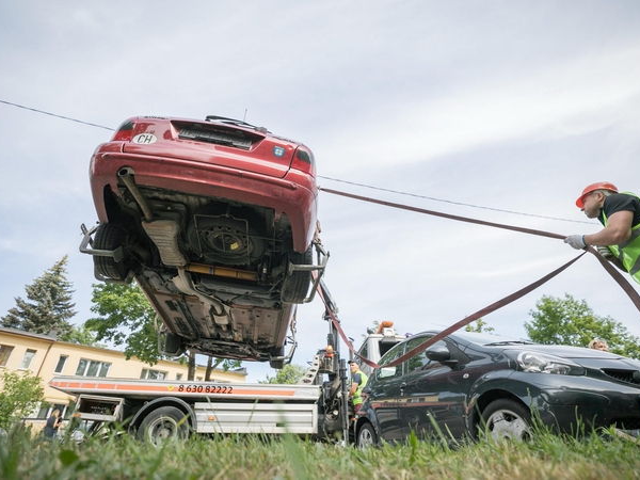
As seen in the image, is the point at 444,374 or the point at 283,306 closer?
the point at 444,374

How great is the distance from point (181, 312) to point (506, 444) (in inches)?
165

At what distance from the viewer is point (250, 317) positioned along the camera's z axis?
4998mm

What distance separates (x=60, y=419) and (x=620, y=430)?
6.19 m

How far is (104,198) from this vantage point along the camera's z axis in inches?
126

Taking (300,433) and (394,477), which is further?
(300,433)

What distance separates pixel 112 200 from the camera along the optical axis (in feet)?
11.1

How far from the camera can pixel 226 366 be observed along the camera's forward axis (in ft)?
57.0

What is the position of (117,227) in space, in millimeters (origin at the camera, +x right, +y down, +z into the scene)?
(-1866, -113, 3596)

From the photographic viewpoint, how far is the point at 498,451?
175 centimetres

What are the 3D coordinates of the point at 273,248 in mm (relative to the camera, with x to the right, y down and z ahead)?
(-441, 76, 3667)

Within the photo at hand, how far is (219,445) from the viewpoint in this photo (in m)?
1.94

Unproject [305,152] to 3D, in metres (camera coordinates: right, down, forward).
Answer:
(-0.12, -0.75, 3.29)

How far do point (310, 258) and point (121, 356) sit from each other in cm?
3345

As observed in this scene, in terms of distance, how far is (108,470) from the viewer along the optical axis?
111 centimetres

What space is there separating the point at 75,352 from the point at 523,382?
113 feet

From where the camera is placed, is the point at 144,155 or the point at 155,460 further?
the point at 144,155

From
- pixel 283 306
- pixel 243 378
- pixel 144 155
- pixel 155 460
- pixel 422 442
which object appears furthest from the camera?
pixel 243 378

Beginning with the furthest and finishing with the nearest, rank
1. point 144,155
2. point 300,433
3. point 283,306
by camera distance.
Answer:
1. point 300,433
2. point 283,306
3. point 144,155

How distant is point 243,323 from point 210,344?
1195 mm

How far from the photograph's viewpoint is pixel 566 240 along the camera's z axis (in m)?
2.98

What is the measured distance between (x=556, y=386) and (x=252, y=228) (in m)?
2.74

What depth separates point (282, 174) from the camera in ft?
9.90
